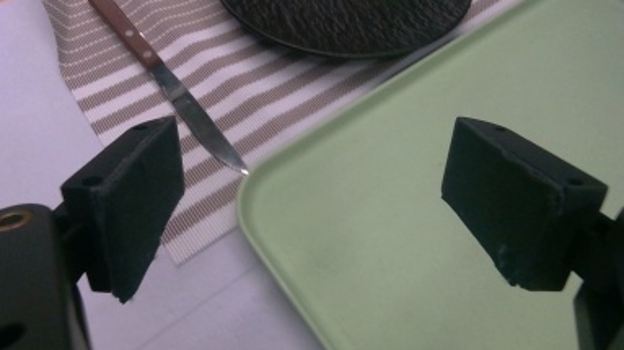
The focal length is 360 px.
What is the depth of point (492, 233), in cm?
8.7
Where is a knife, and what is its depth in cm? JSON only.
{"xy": [189, 109], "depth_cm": 23.6}
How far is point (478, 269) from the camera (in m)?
0.19
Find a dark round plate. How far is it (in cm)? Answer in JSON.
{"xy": [349, 17], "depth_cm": 27.1}
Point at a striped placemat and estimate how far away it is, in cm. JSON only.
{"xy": [269, 90], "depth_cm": 24.7}
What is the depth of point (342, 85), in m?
0.25
